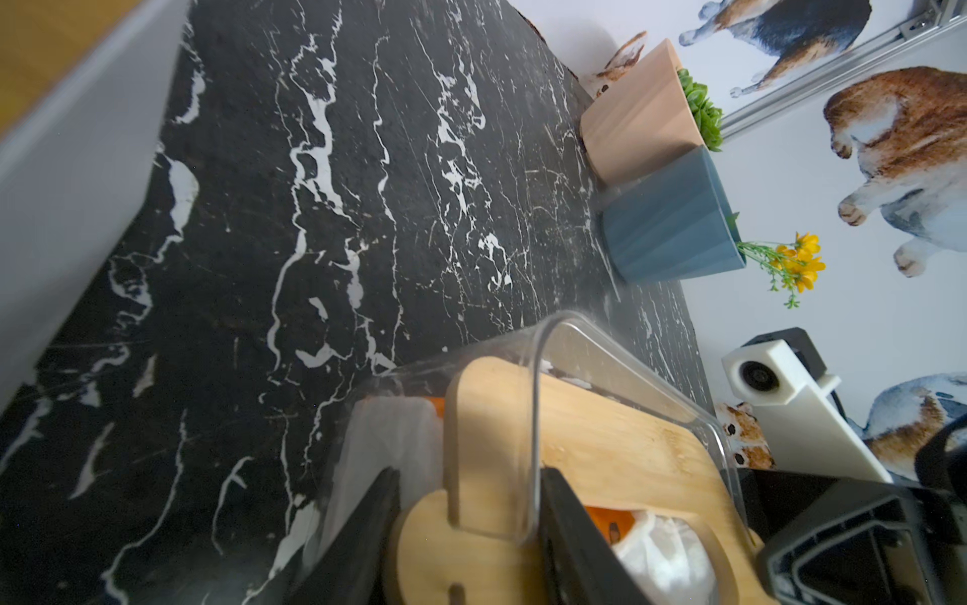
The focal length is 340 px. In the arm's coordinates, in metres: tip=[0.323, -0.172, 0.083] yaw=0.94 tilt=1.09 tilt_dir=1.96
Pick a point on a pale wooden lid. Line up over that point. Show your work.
Pale wooden lid: pixel (602, 435)
Spot straight below the gripper: (473, 487)
Error right in the image ~ 0.056 m
Error up in the image ~ 0.013 m
Image right, in the arm's axes = (cos(yaw), sin(yaw)) = (cos(0.94), sin(0.94)) = (0.590, 0.808)
Image up, in the arm's axes = (-sin(yaw), cos(yaw)) = (-0.808, 0.590)
Move = error right * image right + error up * image up = 0.056 * (0.590, 0.808) + 0.013 * (-0.808, 0.590) = (0.023, 0.053) m
New position = tip + move = (0.323, -0.172) + (0.023, 0.053) = (0.346, -0.119) m
Distance to move = sqrt(0.023**2 + 0.053**2) = 0.058 m
Already lined up (within 0.02 m)? 0.058 >= 0.02, so no
